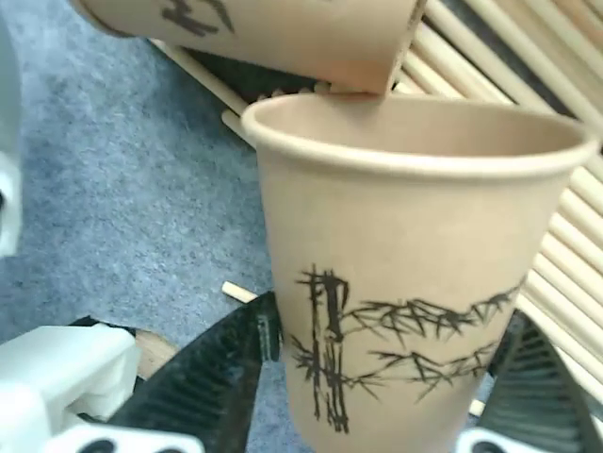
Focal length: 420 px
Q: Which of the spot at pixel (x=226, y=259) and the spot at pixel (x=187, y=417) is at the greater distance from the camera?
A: the spot at pixel (x=226, y=259)
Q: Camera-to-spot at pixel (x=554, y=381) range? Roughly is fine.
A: about 87 millimeters
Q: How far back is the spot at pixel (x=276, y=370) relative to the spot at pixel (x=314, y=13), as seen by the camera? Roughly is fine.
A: about 84 millimeters
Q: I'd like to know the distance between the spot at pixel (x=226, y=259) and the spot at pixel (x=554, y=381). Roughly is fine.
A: about 121 millimeters
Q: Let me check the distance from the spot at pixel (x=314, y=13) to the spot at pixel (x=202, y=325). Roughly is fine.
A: about 132 millimeters
